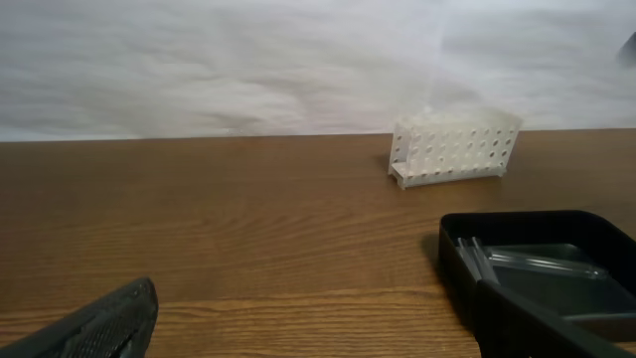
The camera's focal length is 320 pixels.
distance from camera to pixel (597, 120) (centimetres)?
67 centimetres
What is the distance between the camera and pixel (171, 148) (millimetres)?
582 millimetres
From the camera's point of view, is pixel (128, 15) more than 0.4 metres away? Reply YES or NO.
YES
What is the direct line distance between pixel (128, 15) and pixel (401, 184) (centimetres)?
50 centimetres
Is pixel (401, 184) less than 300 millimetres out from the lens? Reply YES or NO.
NO
